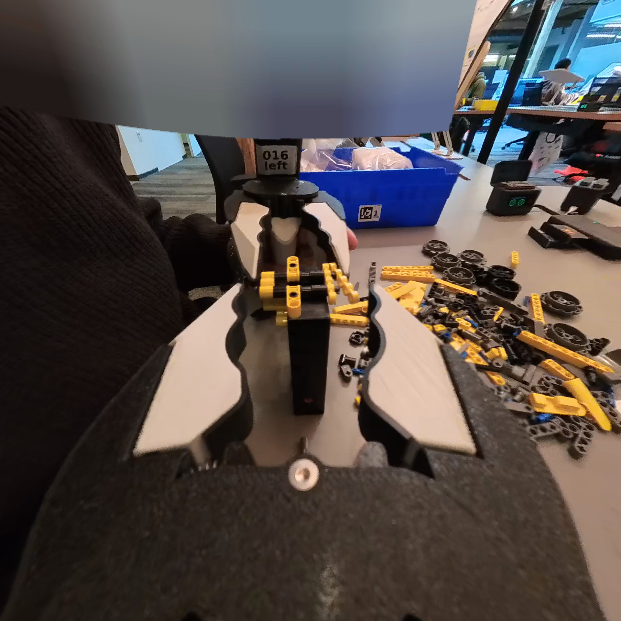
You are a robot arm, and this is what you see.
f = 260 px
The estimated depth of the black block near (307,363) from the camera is 166 mm.
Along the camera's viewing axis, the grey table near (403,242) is 449 mm out.
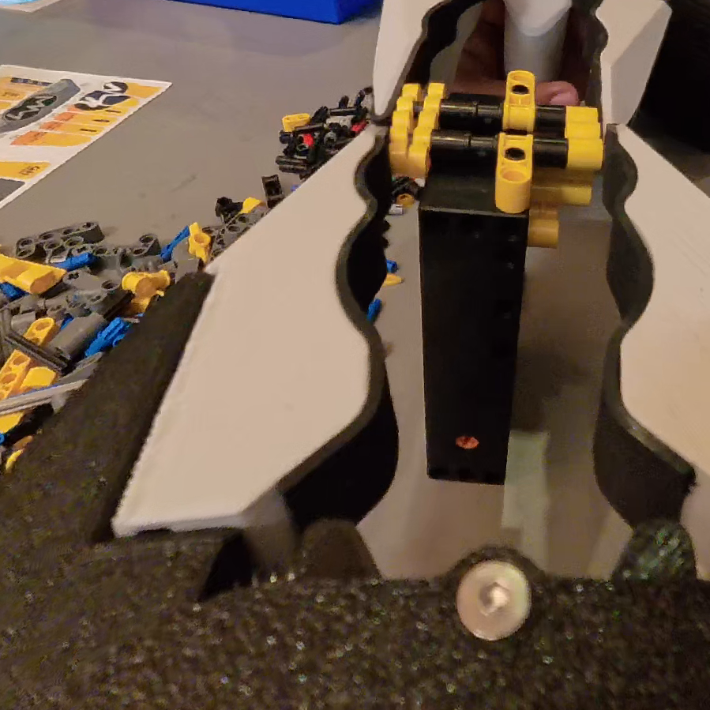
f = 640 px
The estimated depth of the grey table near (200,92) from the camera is 412 mm.
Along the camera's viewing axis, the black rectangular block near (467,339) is 161 mm out.
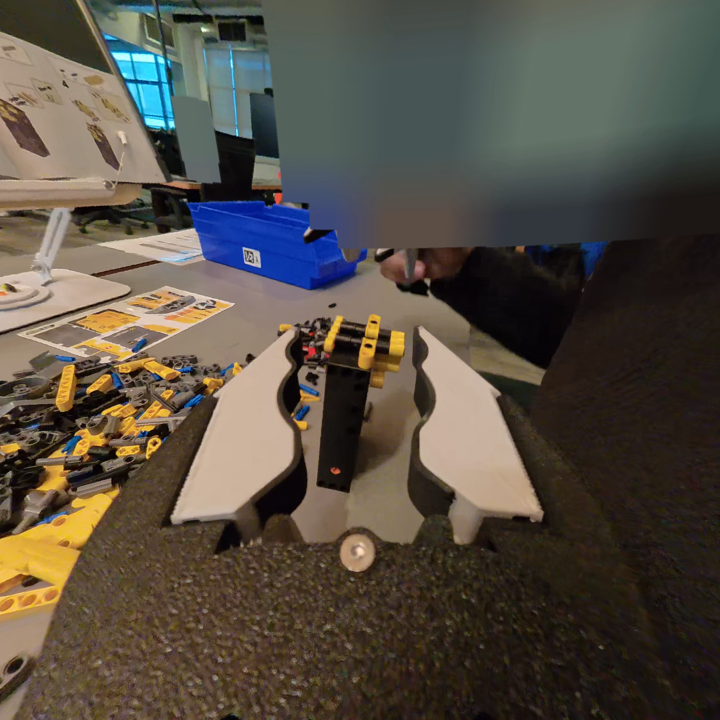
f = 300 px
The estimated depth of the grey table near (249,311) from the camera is 443 mm.
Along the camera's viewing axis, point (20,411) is 222 mm out.
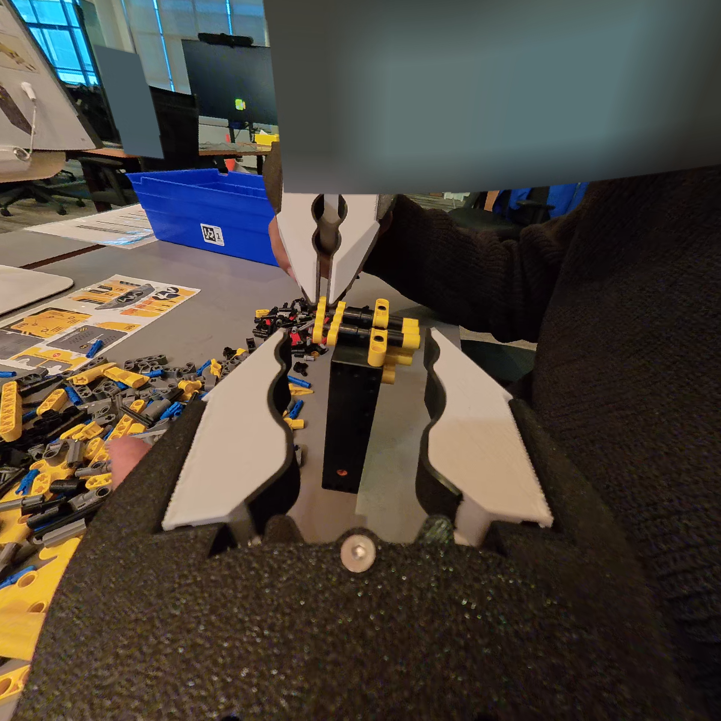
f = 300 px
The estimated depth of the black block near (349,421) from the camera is 158 mm.
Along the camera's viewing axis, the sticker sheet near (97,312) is 342 mm out.
